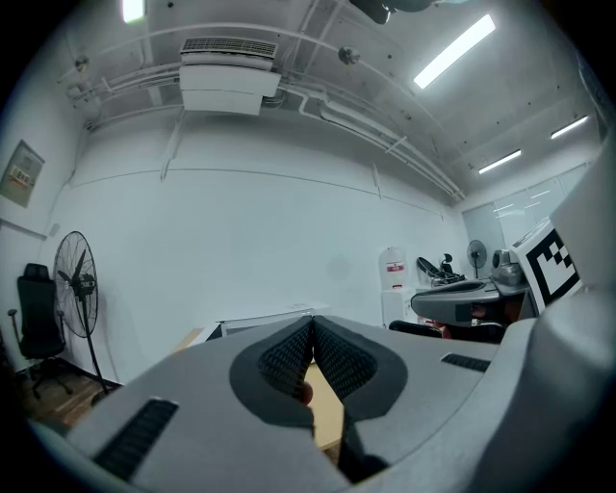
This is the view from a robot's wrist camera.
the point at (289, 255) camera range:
1.22 m
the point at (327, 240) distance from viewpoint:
1.40 m
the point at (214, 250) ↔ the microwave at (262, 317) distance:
0.81 m
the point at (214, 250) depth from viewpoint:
0.99 m
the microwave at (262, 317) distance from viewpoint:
0.44 m
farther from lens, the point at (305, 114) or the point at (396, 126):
the point at (396, 126)
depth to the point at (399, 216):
2.01 m
